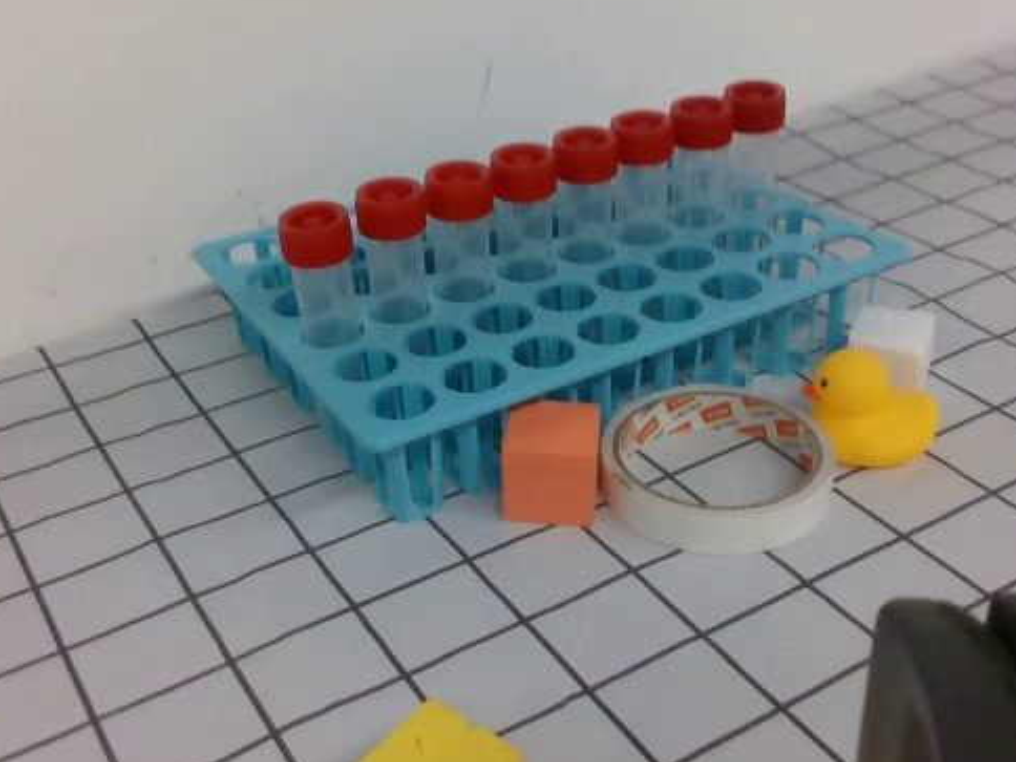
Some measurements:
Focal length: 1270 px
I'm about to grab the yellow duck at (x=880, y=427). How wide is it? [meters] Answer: 0.036 m
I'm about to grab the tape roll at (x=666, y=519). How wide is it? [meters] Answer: 0.090 m
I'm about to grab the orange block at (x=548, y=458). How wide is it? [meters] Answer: 0.036 m
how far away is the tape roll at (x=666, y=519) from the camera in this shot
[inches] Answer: 19.2 in
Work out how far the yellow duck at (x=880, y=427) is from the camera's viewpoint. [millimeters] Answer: 524 mm
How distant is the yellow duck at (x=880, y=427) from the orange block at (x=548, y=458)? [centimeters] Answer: 14.1 cm
